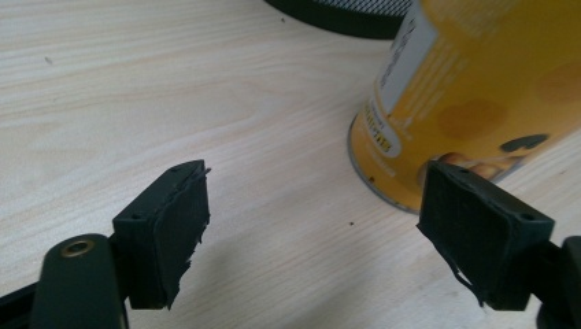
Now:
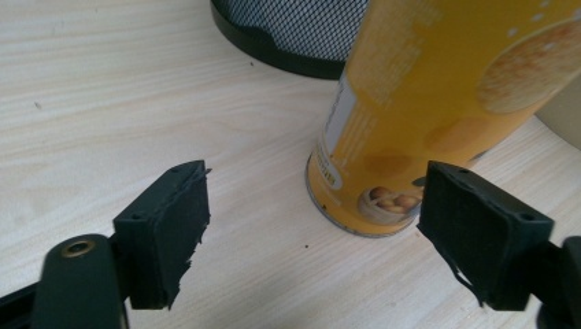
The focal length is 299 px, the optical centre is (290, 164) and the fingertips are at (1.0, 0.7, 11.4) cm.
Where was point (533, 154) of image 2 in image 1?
out of view
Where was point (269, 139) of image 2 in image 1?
[305, 102]
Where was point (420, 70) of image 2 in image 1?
out of view
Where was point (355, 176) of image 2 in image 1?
[421, 139]
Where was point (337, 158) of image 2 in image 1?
[398, 117]
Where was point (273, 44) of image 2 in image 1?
out of view
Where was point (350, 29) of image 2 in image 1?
out of view
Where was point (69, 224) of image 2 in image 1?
[83, 190]
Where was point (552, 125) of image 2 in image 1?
out of view
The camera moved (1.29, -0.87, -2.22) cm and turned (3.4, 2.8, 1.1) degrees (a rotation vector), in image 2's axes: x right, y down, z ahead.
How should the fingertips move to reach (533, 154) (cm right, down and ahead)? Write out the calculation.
In image 1: out of view, so can't triangulate
Estimated depth ≈ 22.2 cm
Right of the camera ≈ 18.3 cm
Down from the camera ≈ -0.8 cm
From the fingertips = (right, down, depth) - fingertips = (18.3, -0.8, 22.2) - (1.0, 0.7, 11.4) = (17.3, -1.5, 10.8) cm
Between the fingers? no
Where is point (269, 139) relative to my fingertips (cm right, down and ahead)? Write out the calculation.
In image 1: (305, 102)
Lens distortion: small
Corrected for the turn = (305, 102) rotated by (-3.4, -2.8, -1.1) degrees = (289, 120)
Shift in x = 289 - 269 = 20 px
Pixels from centre = 289 - 290 = -1 px
Depth = (focal length · move right - pixels from centre · move ahead) / shift = (299 · 1.29 - (-1) · (-2.22)) / 20 = (385.71 - 2.22) / 20 = 383.49 / 20 = 19.2 cm
Right of the camera = (x - centre x) · depth / focal length = (269 - 290) · 19.2 / 299 = -1.3 cm
Down from the camera = (y - centre y) · depth / focal length = (139 - 164) · 19.2 / 299 = -1.6 cm
From the fingertips = (right, down, depth) - fingertips = (-1.3, -1.6, 19.2) - (1.0, 0.7, 11.4) = (-2.3, -2.3, 7.8) cm
Between the fingers? no
